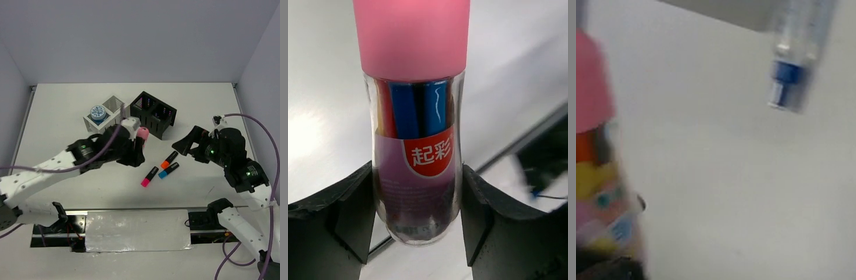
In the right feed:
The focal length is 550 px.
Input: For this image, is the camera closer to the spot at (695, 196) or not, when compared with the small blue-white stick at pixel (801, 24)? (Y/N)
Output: N
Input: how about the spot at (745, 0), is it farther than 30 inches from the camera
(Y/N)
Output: N
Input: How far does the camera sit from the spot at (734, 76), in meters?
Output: 0.56
